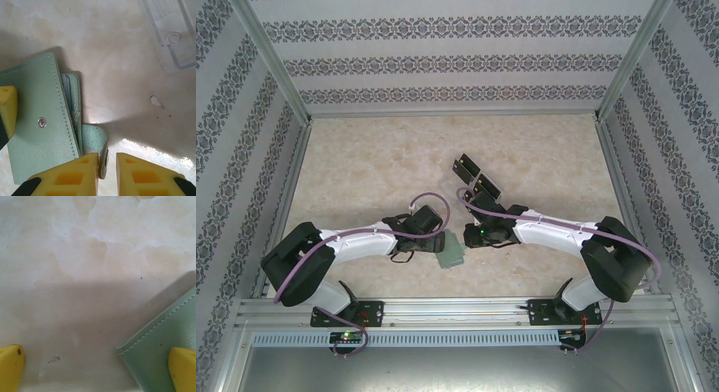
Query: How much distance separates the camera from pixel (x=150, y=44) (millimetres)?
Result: Depth: 105 mm.
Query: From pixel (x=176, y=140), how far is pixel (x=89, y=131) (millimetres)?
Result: That's roughly 65 mm.
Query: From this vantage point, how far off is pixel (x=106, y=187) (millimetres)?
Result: Depth: 136 mm.
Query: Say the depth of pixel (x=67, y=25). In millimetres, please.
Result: Roughly 126 mm.
